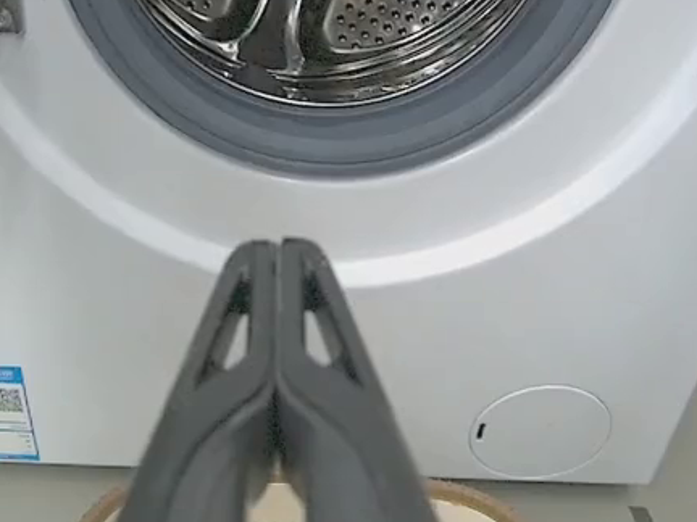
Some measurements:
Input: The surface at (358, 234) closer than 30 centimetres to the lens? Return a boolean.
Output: False
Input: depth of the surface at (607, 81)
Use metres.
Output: I'd estimate 0.492 metres.
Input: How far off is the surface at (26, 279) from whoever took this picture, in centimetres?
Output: That's 53.7 centimetres.
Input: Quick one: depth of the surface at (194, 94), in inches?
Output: 19.3 inches.
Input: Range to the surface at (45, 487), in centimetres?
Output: Approximately 66.5 centimetres.
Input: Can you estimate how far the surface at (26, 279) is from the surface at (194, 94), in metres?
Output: I get 0.180 metres.
